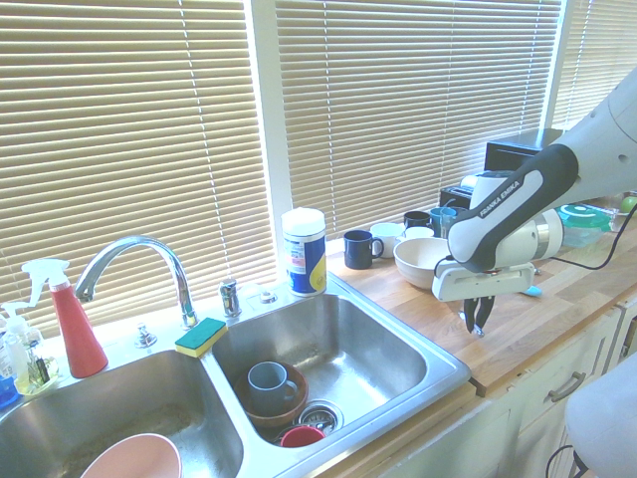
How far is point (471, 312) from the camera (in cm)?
79.6
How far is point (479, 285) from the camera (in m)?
0.761
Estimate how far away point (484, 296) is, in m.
0.783
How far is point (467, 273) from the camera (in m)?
0.745
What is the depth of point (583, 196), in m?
0.459
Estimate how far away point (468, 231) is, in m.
0.584
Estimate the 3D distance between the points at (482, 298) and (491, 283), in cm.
4.3
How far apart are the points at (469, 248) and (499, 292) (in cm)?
24.7
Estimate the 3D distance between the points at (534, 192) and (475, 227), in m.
0.109
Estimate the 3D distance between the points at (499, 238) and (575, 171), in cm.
13.5
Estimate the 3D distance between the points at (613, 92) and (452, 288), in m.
0.423
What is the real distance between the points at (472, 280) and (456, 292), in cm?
3.8
